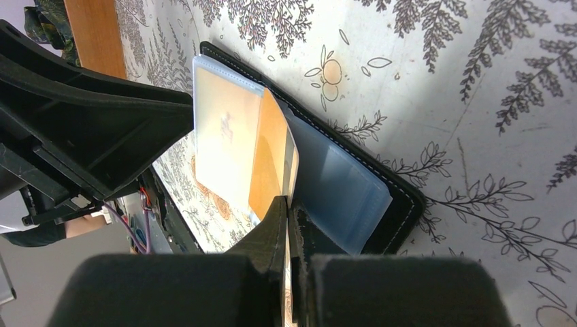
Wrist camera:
Input: What's the length of the vector from the spot at [394, 43] to the tan card at [272, 157]? Answer in a sentence.
Output: The real-world distance between the spot at [394, 43] and the tan card at [272, 157] is approximately 7.7 cm.
Input: The spot at [541, 111] or the tan card at [272, 157]: which one is farther away from the camera? Answer in a sentence.
Output: Of the spot at [541, 111] and the tan card at [272, 157], the one farther from the camera is the tan card at [272, 157].
Input: I need to know which of the spot at [79, 184] and the spot at [487, 120] is farther from the camera. Answer in a sentence.
Output: Checking the spot at [79, 184] against the spot at [487, 120], the farther from the camera turns out to be the spot at [79, 184].
Input: From this vantage point, how far off is the spot at [398, 178]? Answer in a sentence.
Output: The z-distance from the camera to the spot at [398, 178] is 10.6 cm.
Input: From where the camera sits, does the spot at [107, 277] lie nearer than the spot at [394, 43]? (Y/N)
Output: Y.
Input: How long would a straight line from the spot at [541, 111] to the spot at [487, 120] be? Answer in a sentence.
Output: In the real scene, the spot at [541, 111] and the spot at [487, 120] are separated by 1.2 cm, point to point.
Input: Let me know the depth of the spot at [431, 52]. Answer in a sentence.
Output: From where the picture was taken, the spot at [431, 52] is about 8.6 cm away.
